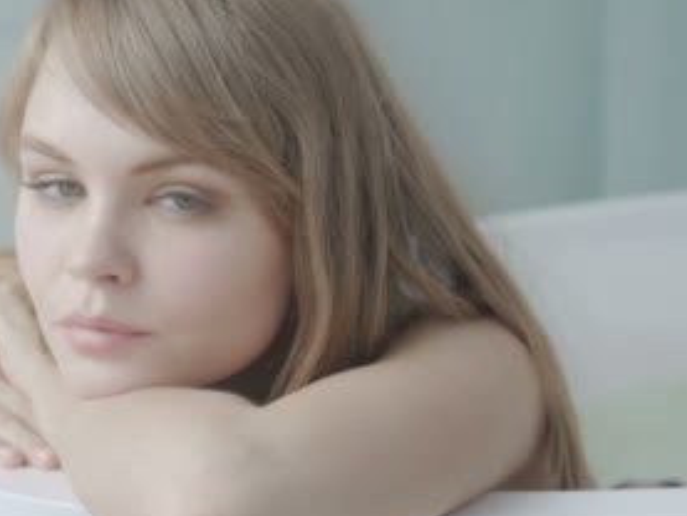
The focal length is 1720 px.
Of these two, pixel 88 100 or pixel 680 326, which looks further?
pixel 680 326

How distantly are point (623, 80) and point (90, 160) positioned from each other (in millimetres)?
2126

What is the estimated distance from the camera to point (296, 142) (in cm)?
97

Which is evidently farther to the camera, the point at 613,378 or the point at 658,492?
the point at 613,378

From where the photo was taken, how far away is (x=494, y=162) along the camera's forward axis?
286cm

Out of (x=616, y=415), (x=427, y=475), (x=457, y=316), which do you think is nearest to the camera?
(x=427, y=475)

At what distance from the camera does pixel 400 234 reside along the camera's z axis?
1053mm

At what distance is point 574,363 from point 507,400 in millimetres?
879

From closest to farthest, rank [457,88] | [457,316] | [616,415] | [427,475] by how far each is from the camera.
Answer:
[427,475] → [457,316] → [616,415] → [457,88]

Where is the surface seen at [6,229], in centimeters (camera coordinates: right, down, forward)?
(-48, -4, 243)

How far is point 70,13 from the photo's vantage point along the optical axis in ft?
3.21

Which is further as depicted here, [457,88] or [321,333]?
[457,88]

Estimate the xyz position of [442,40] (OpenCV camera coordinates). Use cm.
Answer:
(16, -35, 279)

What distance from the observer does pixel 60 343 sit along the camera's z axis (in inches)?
38.9

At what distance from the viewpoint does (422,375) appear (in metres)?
0.96

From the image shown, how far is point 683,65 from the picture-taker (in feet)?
9.67

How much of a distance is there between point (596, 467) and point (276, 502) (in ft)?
3.33

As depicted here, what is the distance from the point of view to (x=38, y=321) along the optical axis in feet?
3.68

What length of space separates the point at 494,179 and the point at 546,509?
1978 mm

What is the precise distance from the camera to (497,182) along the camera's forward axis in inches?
114

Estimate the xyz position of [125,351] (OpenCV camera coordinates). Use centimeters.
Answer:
(-12, 5, 97)

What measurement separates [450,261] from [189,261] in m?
0.21

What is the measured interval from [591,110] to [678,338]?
3.35 ft
